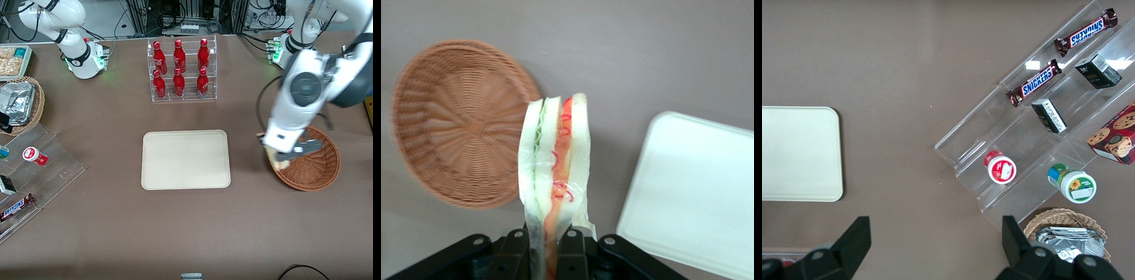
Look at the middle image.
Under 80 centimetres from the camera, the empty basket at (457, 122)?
yes
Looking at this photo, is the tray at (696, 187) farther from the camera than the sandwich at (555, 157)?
yes
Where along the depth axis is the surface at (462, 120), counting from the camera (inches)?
approximately 17.1 inches
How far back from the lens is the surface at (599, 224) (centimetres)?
approximately 44.4 centimetres
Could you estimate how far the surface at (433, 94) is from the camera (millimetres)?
approximately 429 millimetres
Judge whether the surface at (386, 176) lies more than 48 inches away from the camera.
no
